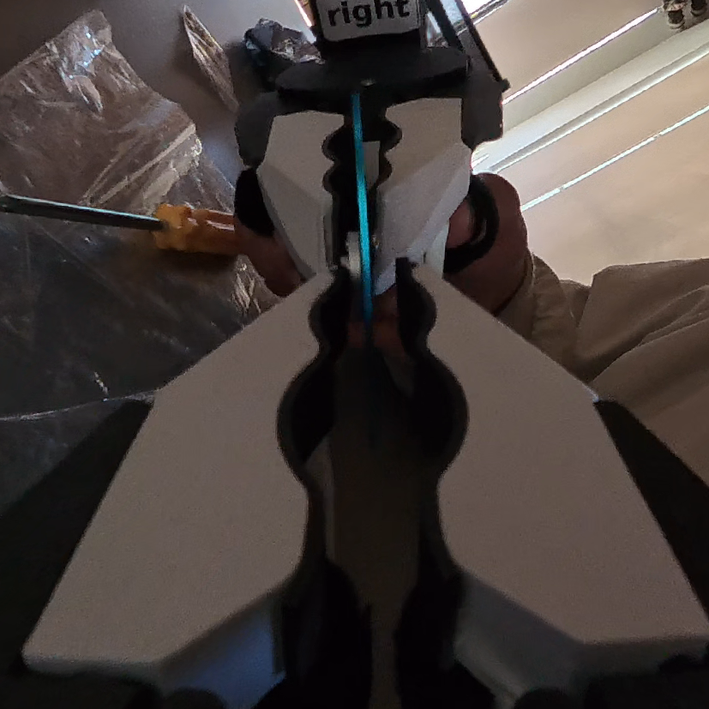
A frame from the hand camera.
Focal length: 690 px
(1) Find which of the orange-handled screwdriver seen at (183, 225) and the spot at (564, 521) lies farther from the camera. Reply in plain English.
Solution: Probably the orange-handled screwdriver seen at (183, 225).
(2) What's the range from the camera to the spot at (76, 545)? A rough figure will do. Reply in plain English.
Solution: Roughly 8 cm from the viewpoint.
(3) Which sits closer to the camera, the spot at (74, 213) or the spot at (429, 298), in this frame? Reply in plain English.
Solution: Closer: the spot at (429, 298)
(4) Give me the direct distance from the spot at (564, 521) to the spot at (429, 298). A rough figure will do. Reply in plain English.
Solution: Roughly 5 cm.
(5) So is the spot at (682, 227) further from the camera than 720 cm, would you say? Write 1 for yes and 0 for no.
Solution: 0
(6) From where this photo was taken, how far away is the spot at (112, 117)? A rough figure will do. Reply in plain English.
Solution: Maybe 26 cm.
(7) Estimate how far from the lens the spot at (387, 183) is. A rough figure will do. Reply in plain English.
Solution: Maybe 18 cm.
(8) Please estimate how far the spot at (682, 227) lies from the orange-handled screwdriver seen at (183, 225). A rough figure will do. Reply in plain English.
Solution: Roughly 349 cm in a straight line.
